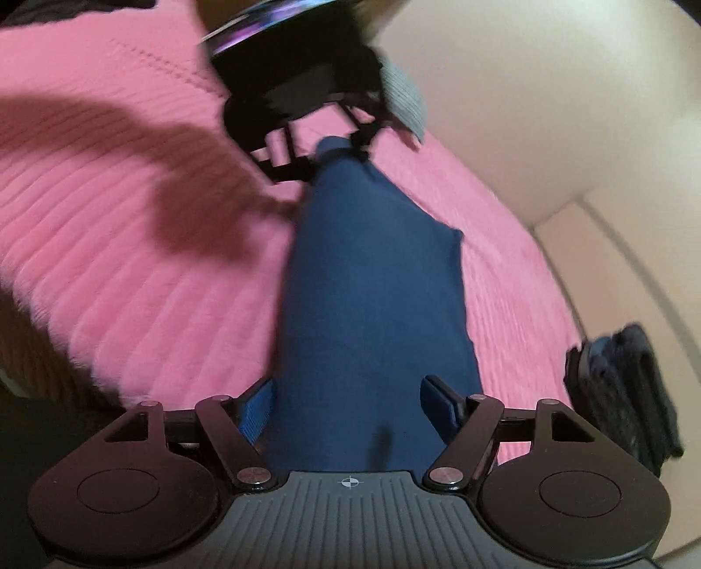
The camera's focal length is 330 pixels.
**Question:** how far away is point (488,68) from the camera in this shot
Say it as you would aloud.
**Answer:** Nine hundred eighty-one millimetres

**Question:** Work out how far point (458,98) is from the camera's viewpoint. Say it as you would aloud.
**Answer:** One thousand one hundred nine millimetres

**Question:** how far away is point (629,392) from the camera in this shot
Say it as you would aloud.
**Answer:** Four hundred sixteen millimetres

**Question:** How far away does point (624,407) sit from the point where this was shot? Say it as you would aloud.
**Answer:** Four hundred nineteen millimetres

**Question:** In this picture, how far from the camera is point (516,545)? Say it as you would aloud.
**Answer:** Thirty-seven millimetres

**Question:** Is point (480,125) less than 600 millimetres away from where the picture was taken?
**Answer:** No

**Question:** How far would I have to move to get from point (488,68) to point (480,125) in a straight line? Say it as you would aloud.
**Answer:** Two hundred sixty-three millimetres

